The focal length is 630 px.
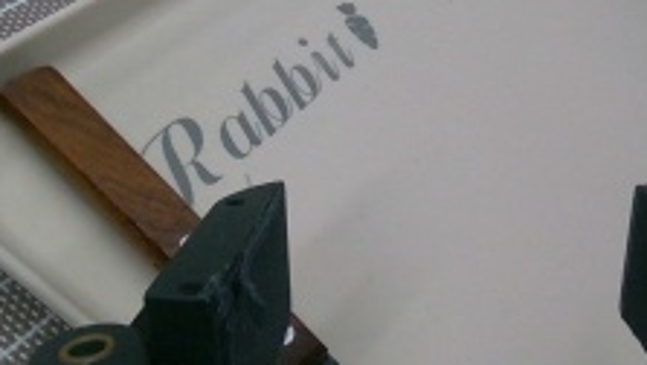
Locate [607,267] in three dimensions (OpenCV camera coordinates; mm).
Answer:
(83, 25, 175)

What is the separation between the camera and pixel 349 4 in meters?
0.212

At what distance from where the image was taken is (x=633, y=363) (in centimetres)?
15.9

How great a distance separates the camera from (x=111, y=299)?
145mm

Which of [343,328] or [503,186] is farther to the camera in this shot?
[503,186]

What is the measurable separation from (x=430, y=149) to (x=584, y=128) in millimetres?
59

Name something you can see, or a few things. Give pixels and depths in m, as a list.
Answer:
- beige Rabbit tray (593, 50): 0.228 m
- wood-handled knife (111, 175): 0.149 m

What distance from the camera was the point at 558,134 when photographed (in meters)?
0.201

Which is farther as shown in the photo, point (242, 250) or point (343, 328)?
point (343, 328)

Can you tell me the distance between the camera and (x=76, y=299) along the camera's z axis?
14.3cm

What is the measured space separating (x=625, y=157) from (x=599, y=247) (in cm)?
4.0

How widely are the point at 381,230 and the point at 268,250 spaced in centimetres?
8.0

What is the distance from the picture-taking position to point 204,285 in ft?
0.237

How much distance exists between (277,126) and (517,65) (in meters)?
0.090

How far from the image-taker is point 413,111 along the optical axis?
0.632ft

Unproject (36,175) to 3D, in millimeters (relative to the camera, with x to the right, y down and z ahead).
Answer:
(-67, -1, 157)

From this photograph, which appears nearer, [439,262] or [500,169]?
[439,262]

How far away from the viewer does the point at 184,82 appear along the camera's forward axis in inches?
7.11
